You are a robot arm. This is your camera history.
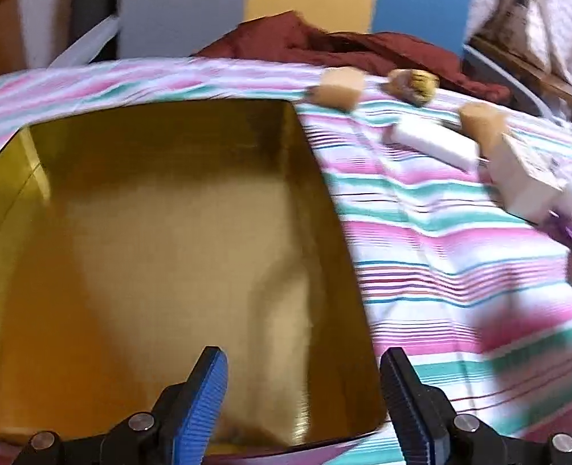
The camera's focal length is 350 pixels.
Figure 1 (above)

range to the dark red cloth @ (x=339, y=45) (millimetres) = 630
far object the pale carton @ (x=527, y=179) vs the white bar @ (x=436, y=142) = white bar
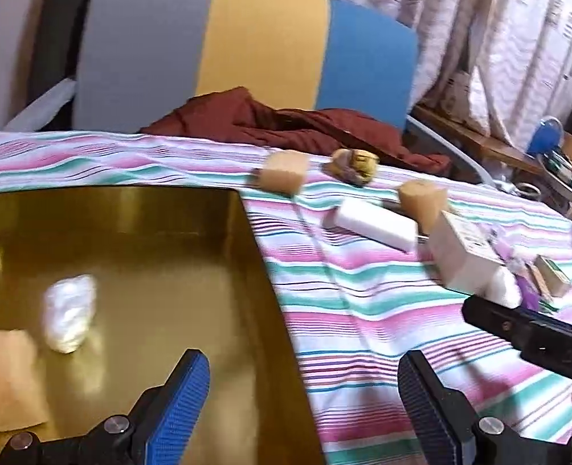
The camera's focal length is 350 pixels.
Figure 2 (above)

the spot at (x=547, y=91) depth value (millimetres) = 1449
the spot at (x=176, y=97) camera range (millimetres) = 939
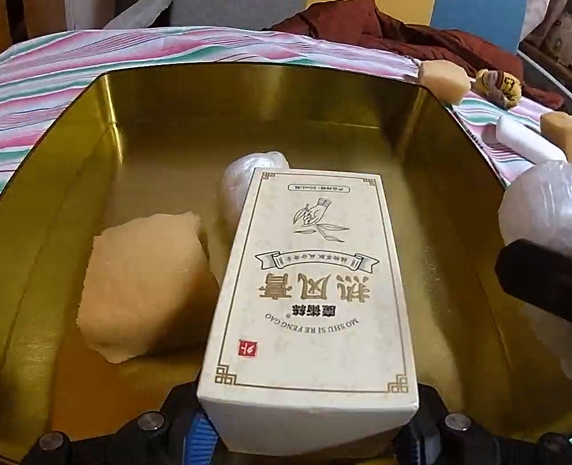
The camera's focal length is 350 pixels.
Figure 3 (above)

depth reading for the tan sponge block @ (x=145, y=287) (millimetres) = 126
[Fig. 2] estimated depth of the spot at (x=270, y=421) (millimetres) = 189
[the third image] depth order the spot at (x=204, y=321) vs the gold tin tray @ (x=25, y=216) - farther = gold tin tray @ (x=25, y=216)
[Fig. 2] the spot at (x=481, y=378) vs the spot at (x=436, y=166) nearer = spot at (x=481, y=378)
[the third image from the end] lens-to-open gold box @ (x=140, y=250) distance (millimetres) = 228
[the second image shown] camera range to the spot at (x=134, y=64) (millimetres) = 864
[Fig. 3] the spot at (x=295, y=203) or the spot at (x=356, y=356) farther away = spot at (x=295, y=203)
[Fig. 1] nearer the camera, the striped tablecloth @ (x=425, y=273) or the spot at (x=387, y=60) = striped tablecloth @ (x=425, y=273)
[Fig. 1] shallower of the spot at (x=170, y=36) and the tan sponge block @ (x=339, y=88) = tan sponge block @ (x=339, y=88)
